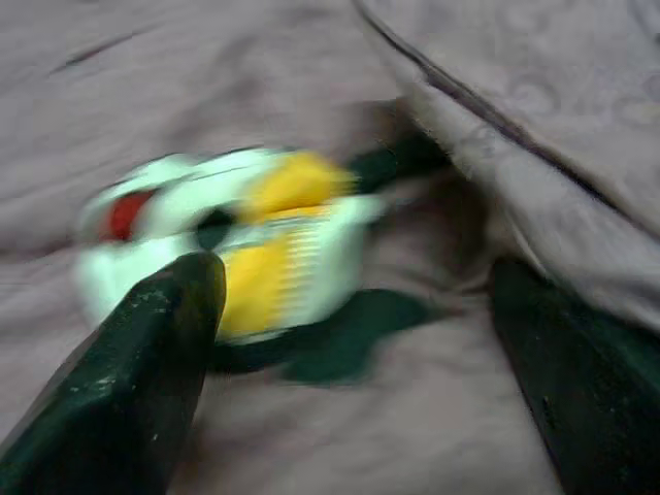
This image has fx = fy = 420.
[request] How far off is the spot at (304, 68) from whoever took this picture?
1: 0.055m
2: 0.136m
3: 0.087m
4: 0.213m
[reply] 4
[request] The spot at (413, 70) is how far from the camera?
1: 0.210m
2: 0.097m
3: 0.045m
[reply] 2
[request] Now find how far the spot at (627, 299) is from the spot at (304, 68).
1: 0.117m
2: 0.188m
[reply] 2
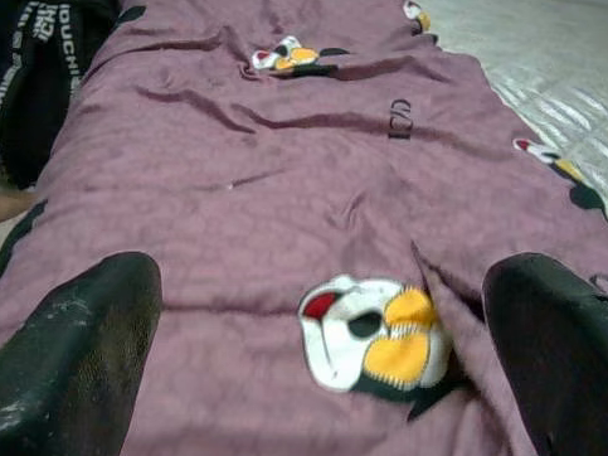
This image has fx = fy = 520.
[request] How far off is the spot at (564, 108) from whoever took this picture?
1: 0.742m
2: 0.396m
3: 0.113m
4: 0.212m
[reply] 1
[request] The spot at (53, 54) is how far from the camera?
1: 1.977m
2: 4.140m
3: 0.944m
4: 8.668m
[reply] 3
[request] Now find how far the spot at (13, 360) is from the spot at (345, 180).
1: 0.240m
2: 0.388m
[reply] 2
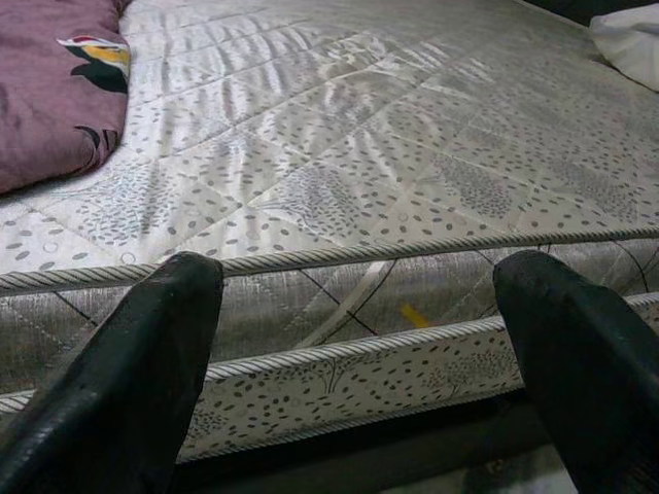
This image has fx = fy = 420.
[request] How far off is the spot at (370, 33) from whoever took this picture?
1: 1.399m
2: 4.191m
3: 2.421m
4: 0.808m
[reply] 4
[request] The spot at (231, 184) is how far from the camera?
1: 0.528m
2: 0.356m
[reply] 2
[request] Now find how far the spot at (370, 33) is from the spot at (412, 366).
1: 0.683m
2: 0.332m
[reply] 1
